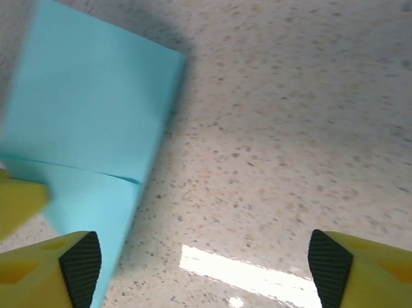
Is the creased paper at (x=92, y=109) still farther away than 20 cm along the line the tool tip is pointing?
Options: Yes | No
No
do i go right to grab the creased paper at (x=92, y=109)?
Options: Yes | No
No
